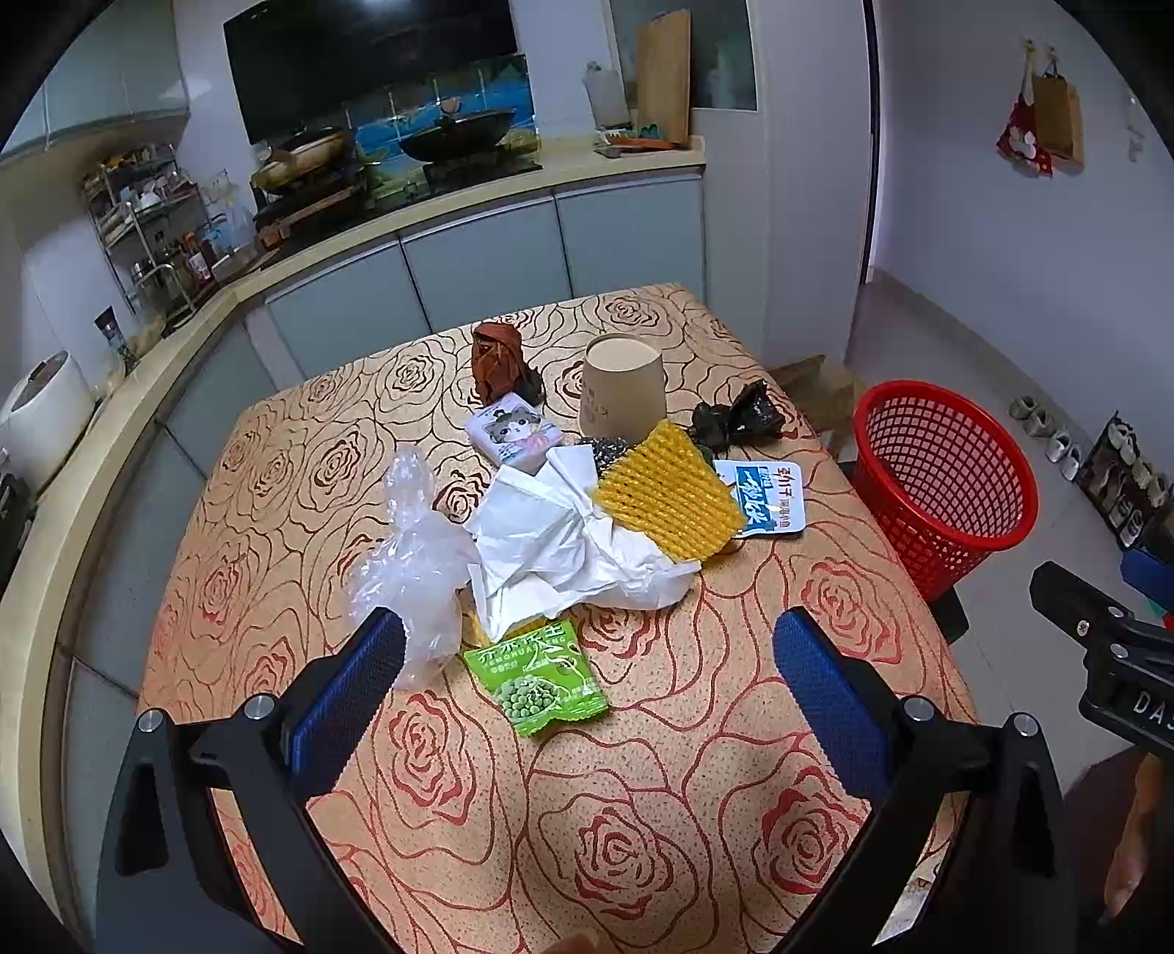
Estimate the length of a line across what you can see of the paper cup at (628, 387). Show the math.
Actual size ≈ 5.5 cm
Edges: (583, 384), (665, 390)
Size in the image = √((665 − 583)² + (390 − 384)²) = 82 px
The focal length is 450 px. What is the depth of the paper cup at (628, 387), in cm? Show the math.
Distance = focal length × actual size ÷ size in the image = 450 × 5.5 ÷ 82 = 30.2 cm
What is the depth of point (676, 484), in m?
0.256
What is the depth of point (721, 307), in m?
1.115
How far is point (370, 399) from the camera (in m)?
0.463
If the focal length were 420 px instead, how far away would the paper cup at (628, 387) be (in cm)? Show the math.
Distance = focal length × actual size ÷ size in the image = 420 × 5.5 ÷ 82 = 28.2 cm
